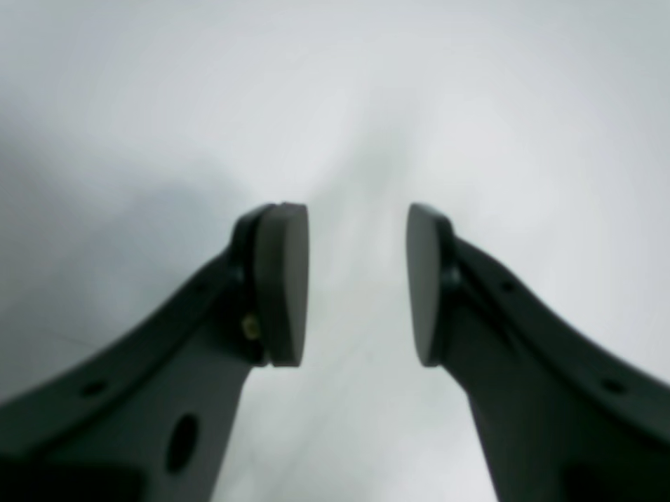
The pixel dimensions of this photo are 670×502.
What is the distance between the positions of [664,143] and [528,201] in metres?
0.15

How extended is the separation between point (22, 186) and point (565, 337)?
0.884 feet

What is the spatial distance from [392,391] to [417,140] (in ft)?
0.55

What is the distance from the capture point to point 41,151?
0.23 metres

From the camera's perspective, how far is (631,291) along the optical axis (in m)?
0.27

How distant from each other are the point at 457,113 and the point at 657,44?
230 millimetres

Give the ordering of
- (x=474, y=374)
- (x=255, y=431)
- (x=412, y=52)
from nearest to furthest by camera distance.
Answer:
(x=474, y=374) → (x=255, y=431) → (x=412, y=52)

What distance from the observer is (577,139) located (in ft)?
0.96

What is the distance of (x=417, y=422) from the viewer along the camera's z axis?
8.71 inches

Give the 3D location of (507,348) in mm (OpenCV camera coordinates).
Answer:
(32, 18, 69)

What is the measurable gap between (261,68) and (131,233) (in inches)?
5.43

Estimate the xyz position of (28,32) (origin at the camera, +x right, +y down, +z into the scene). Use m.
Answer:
(-0.189, -0.135, 0.244)

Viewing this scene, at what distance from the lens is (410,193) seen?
10.13 inches

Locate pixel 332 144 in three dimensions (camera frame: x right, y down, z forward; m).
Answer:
(-0.001, -0.071, 0.258)

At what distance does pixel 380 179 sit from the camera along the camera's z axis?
10.11 inches

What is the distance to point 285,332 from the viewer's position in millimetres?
94

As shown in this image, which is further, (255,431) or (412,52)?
(412,52)

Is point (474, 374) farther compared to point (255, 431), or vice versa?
point (255, 431)

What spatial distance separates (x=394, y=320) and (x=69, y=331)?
177 mm

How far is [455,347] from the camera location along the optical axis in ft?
0.29

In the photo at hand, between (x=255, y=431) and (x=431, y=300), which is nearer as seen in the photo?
(x=431, y=300)

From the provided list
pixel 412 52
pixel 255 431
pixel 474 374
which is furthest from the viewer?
pixel 412 52

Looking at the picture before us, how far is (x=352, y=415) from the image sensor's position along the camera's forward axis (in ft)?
0.71
